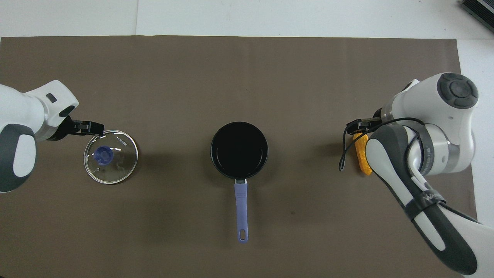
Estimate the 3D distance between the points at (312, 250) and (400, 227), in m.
0.293
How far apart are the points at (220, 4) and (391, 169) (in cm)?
81.1
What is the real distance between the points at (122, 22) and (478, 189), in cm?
132.8
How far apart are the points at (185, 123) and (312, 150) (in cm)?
43.2
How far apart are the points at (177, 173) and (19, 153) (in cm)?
46.4
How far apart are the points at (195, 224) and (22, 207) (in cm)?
54.3
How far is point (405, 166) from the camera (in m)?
0.425
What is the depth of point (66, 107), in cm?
52.3
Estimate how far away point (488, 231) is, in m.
0.344
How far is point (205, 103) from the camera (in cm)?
89.3
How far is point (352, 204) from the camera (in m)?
0.855
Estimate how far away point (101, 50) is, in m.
0.924
